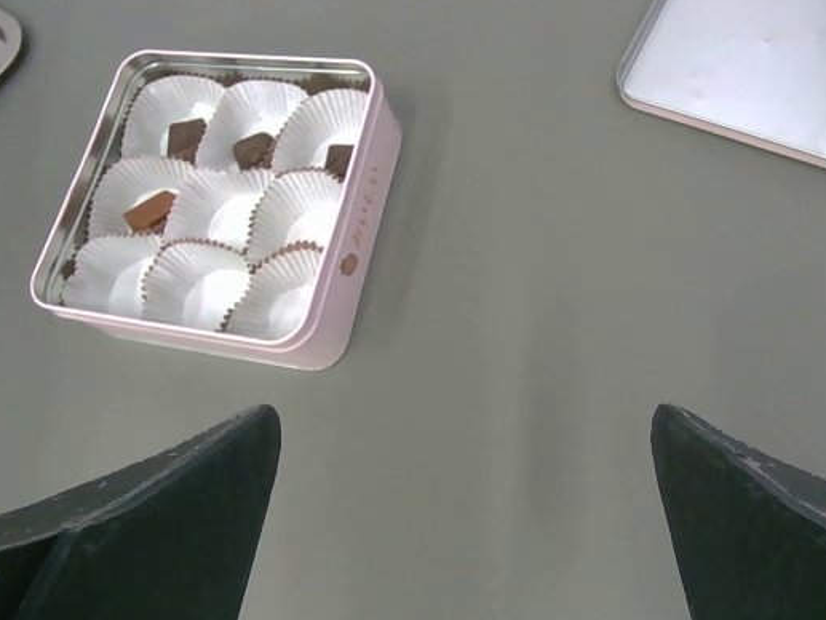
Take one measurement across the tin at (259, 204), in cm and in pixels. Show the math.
True span ≈ 19.2 cm
Opposite edges: (82, 158), (376, 235)
Apparent span = √((376 - 82)² + (235 - 158)²) = 304 px
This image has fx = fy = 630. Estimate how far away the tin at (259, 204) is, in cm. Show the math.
Distance from the camera = focal length · true span / apparent span = 630 · 19.2 / 304 = 39.8 cm
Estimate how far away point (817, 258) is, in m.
0.344
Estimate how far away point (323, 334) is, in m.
0.345
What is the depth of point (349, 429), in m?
0.360
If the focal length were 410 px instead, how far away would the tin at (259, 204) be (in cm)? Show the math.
Distance from the camera = focal length · true span / apparent span = 410 · 19.2 / 304 = 25.9 cm
